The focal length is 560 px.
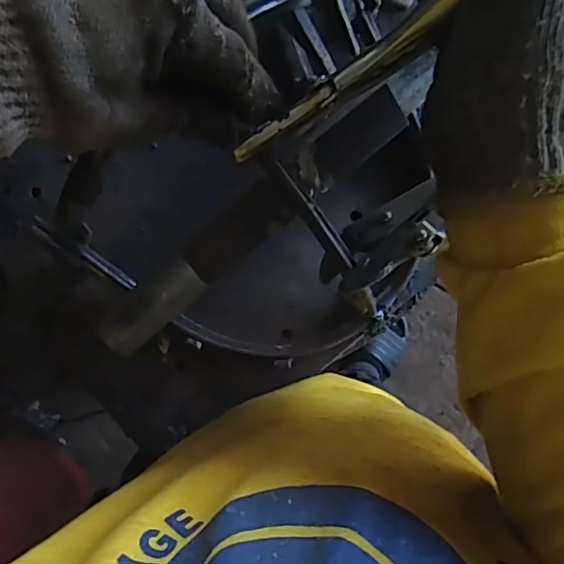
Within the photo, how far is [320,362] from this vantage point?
0.40 metres

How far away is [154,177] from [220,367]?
143 millimetres

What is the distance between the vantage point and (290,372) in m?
0.40

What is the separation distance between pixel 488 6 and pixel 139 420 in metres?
0.33

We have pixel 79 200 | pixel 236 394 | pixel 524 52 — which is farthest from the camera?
pixel 236 394

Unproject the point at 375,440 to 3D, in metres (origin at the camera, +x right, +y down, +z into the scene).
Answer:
(0.047, 0.080, 0.284)

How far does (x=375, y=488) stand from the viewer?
248mm

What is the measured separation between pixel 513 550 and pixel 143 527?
155 mm

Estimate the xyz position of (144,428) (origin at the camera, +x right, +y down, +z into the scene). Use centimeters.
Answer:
(-9.7, 10.4, 39.6)

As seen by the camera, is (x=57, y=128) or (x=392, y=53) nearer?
(x=57, y=128)

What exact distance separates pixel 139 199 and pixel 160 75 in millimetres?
191

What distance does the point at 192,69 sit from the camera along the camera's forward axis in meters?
0.23

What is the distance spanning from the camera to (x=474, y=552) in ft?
0.78

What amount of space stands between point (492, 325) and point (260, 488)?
12.0 cm

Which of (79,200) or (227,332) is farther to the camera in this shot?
(227,332)

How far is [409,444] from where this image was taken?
288 mm

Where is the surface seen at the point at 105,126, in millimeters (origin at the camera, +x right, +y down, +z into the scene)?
(-70, -62, 224)

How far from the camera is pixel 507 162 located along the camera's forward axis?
20.5cm

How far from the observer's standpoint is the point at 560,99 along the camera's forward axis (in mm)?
198

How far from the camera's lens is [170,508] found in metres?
0.24

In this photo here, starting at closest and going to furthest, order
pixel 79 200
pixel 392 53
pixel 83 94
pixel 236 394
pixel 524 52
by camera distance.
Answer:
1. pixel 524 52
2. pixel 83 94
3. pixel 392 53
4. pixel 79 200
5. pixel 236 394

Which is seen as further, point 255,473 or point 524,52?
point 255,473

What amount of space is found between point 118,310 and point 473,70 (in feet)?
0.84
